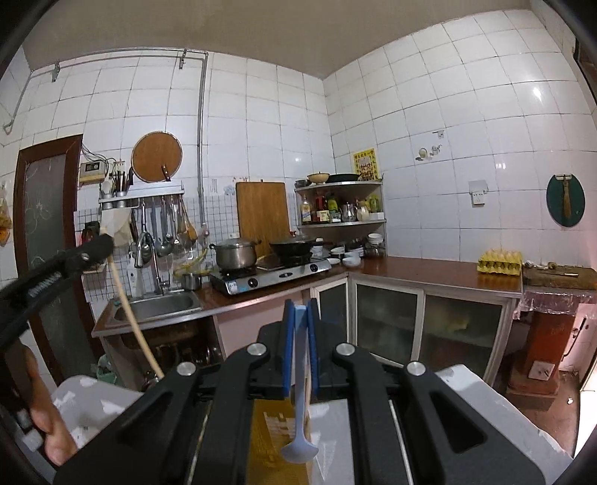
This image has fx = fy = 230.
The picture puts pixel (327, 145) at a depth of 7 ft.
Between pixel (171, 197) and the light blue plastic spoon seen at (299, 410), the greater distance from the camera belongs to pixel (171, 197).
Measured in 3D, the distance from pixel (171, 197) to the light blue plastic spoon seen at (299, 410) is 5 ft.
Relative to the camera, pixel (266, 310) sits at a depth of 4 ft.
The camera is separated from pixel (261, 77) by 6 ft.
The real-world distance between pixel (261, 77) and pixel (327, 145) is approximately 3 ft.
